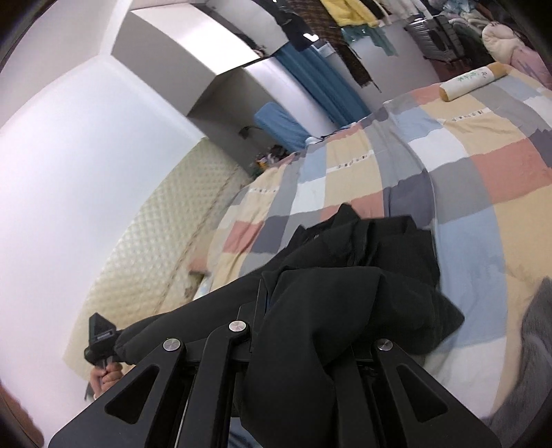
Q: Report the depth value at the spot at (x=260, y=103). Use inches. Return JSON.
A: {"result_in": 57.3}
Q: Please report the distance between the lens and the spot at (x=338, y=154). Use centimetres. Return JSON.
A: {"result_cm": 85.4}
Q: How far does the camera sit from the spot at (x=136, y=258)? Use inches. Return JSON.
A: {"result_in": 37.1}
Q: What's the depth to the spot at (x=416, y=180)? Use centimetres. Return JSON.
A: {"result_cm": 45.2}
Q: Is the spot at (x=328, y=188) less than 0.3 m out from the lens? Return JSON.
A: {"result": false}
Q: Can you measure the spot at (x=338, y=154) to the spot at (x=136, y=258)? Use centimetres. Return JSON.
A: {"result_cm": 112.0}
